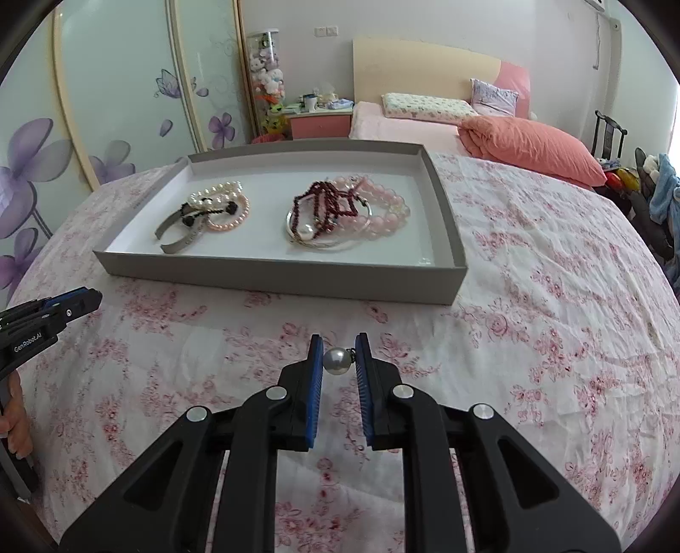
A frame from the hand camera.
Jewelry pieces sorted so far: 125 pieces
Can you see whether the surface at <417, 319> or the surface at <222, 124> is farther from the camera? surface at <222, 124>
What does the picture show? A gripper holds a small pearl-like piece over a floral cloth, in front of a shallow box of bracelets and beads, with a bed in the background.
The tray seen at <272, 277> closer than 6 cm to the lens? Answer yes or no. no
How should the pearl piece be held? Grip it gently but securely so it isn't scratched or dropped.
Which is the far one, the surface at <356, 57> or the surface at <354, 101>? surface at <354, 101>
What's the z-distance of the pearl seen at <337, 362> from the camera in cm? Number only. 11.4
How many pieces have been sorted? So far, 125 pieces have been sorted.
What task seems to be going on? Sorting or picking up jewelry
